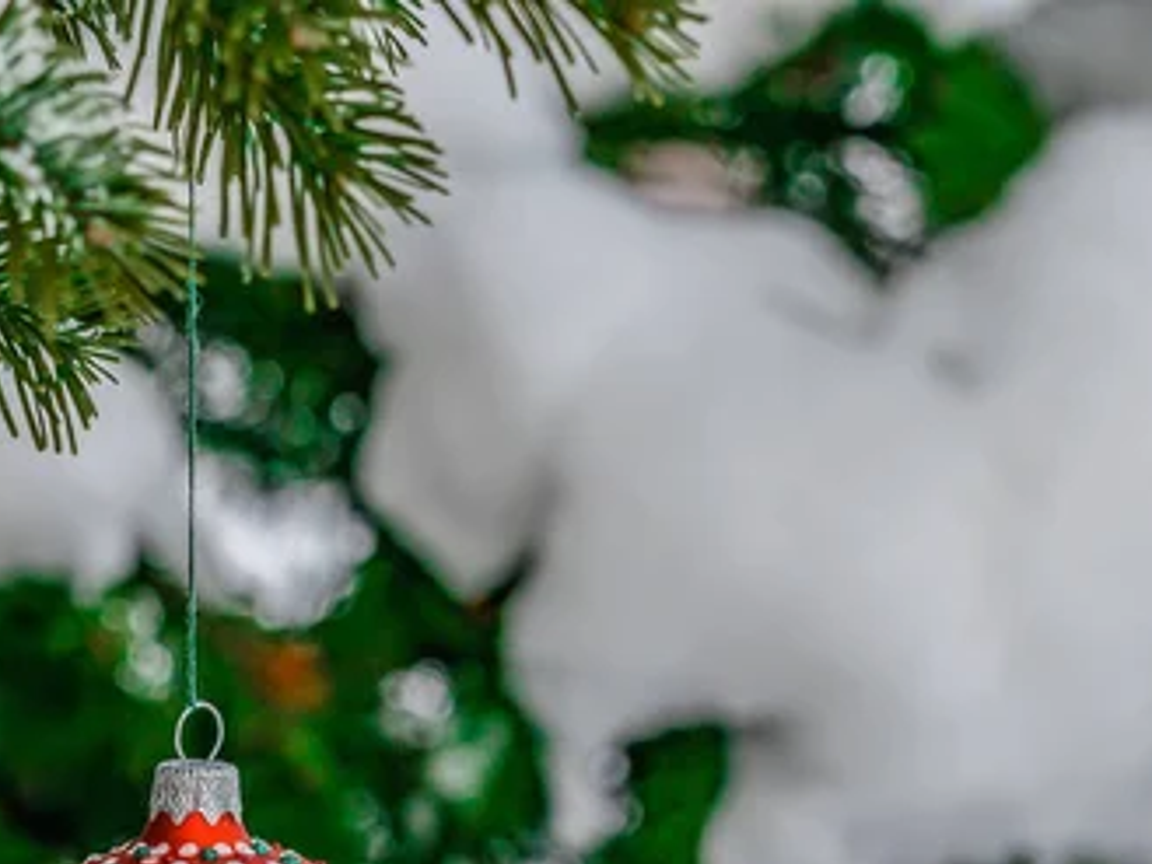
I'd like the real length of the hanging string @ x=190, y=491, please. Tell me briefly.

close to 81 mm

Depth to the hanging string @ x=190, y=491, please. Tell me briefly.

About 515 mm.

